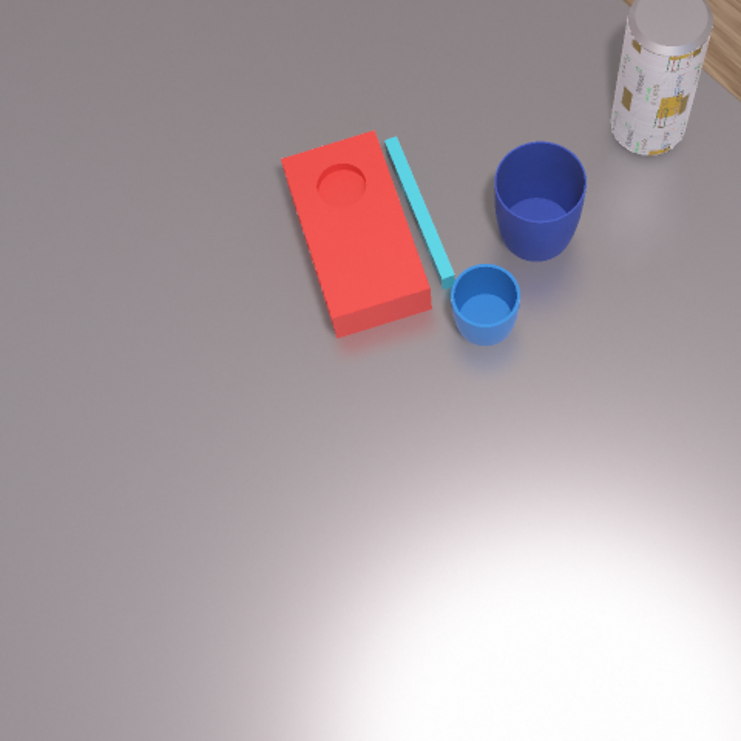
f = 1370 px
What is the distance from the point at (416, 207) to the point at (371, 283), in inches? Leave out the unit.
3
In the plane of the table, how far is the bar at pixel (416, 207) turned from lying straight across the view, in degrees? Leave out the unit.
70
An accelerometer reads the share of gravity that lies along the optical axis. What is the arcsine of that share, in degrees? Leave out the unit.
69
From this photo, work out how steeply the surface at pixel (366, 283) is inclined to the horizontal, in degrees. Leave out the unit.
0
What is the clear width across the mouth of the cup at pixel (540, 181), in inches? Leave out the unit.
2
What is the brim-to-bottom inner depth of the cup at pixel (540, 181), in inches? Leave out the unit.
3
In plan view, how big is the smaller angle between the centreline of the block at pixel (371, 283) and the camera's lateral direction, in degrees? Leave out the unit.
73
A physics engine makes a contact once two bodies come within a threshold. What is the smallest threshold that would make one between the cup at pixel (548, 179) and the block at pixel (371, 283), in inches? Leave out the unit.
2
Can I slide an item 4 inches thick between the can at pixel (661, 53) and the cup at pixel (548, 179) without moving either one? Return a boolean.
false
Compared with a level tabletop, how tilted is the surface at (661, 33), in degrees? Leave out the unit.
0
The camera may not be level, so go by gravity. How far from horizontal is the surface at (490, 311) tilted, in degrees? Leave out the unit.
0
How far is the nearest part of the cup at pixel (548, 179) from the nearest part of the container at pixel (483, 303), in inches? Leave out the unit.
1
